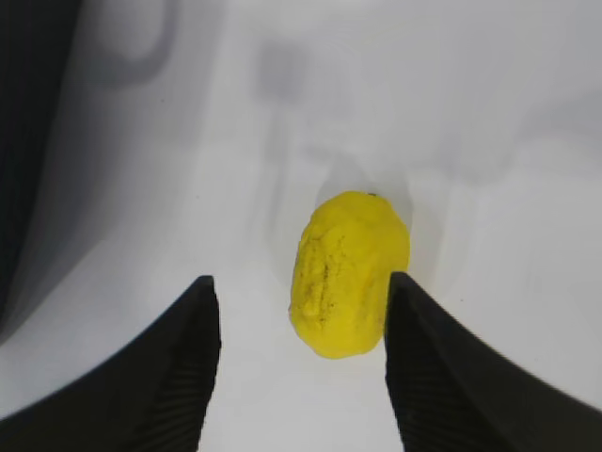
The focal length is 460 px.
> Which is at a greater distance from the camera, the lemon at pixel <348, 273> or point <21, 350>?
point <21, 350>
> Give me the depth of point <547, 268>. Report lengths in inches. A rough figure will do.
8 in
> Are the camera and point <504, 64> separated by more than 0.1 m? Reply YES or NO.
YES
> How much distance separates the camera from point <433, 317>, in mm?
94 mm
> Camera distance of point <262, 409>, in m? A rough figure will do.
0.22 m
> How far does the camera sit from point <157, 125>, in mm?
252 mm
